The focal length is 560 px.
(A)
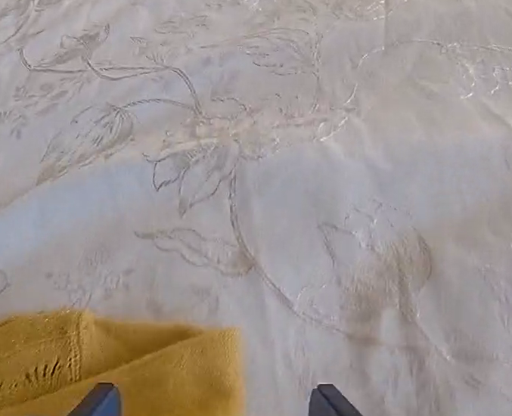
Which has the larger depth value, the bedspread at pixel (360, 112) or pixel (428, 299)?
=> The bedspread at pixel (360, 112) is the more distant one.
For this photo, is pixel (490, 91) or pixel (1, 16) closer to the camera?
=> Pixel (490, 91) is closer to the camera.
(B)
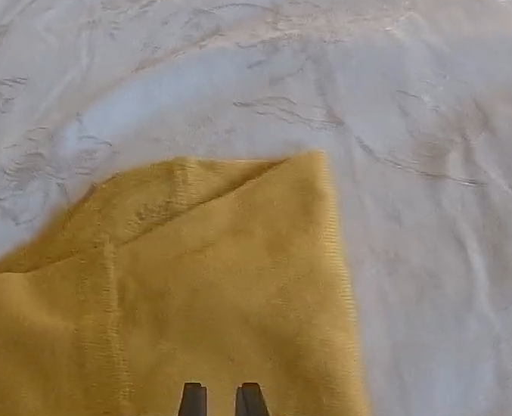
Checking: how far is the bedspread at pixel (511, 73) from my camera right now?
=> Depth: 24.6 centimeters.
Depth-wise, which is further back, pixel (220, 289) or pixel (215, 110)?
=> Pixel (215, 110) sits farther back.
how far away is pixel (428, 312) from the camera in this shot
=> 20.4 centimeters from the camera.
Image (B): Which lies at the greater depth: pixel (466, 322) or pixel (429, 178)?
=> Pixel (429, 178).
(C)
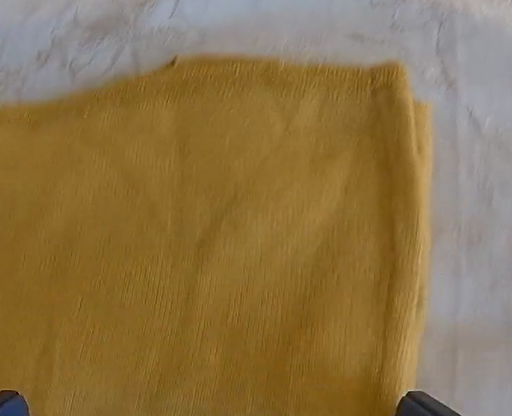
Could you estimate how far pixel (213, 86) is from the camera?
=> Approximately 22.8 centimeters.
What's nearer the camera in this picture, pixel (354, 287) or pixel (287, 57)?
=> Pixel (354, 287) is nearer the lens.
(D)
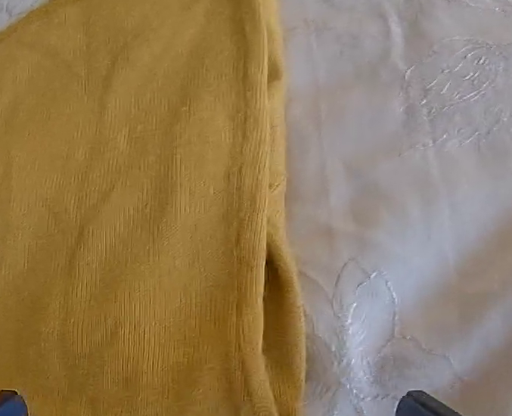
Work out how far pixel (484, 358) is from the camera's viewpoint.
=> It's 15.7 centimeters away.
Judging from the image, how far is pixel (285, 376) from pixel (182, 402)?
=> Roughly 3.2 centimeters in a straight line.
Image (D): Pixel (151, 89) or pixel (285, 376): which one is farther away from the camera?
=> That would be pixel (151, 89).
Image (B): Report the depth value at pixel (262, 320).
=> Roughly 20.6 centimeters from the viewpoint.
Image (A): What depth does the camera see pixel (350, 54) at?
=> Pixel (350, 54) sits about 28.4 centimeters away.
